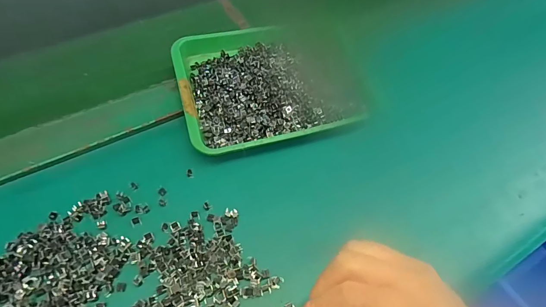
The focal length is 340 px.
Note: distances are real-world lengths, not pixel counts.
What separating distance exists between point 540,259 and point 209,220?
124.7 centimetres

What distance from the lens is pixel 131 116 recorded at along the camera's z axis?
1.249ft

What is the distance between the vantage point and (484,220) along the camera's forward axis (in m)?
0.327

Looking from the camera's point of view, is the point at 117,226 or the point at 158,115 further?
the point at 158,115

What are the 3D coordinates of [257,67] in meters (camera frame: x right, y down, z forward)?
(-0.018, -0.100, 0.400)

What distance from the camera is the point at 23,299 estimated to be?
265mm

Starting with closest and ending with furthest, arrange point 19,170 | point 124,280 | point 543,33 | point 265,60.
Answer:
point 124,280 < point 19,170 < point 265,60 < point 543,33

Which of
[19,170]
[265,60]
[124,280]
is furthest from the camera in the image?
[265,60]

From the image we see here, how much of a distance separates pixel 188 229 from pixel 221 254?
0.126 ft

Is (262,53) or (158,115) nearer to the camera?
(158,115)

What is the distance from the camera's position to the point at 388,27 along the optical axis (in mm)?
870

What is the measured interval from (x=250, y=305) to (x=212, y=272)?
0.133ft

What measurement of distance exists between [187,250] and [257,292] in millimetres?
69

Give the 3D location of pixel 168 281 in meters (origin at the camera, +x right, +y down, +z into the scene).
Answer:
(-0.085, 0.104, 0.279)

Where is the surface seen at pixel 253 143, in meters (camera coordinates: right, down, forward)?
(-0.020, -0.010, 0.344)

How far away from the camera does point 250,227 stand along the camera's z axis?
31.2cm

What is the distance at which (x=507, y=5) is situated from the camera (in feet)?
1.985

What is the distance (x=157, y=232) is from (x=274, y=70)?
217 mm

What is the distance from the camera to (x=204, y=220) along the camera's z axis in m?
0.312

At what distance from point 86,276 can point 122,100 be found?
207 mm

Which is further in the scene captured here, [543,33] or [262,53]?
[543,33]

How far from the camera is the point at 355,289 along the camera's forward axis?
181 millimetres

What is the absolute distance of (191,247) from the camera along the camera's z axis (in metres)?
0.295
